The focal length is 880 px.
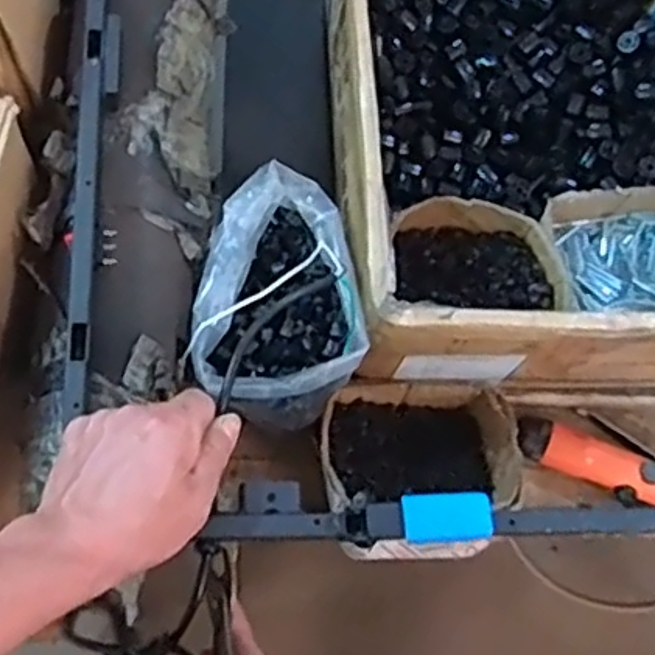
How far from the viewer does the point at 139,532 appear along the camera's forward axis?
0.497 meters

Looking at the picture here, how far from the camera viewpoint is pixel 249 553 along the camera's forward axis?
1.351 metres

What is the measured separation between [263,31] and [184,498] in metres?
0.639

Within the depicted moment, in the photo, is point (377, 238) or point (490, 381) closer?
point (377, 238)

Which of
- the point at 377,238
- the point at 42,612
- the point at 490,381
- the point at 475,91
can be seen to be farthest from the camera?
the point at 475,91

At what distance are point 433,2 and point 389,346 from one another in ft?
1.301

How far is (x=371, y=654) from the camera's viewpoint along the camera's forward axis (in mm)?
1355

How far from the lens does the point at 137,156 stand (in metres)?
0.661

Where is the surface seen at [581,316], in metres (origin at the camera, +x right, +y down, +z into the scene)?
(0.191, -0.009, 0.680)

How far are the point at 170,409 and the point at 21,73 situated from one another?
30.7cm

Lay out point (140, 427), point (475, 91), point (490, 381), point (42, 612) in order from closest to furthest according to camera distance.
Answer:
point (42, 612)
point (140, 427)
point (490, 381)
point (475, 91)

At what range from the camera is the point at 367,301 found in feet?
2.195

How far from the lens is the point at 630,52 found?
89.9 centimetres

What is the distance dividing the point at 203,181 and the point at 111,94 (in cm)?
10.1

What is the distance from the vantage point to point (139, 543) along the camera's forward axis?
498 mm

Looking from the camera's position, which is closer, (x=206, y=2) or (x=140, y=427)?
(x=140, y=427)

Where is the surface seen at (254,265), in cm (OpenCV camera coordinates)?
(-6.0, -5.1, 71.0)

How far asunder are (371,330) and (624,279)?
0.291m

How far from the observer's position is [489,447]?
2.636 feet

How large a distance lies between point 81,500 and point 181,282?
0.222 metres

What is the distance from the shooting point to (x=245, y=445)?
2.794ft

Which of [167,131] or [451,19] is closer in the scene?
[167,131]

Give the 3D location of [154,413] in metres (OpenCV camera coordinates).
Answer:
(-0.104, 0.051, 0.522)
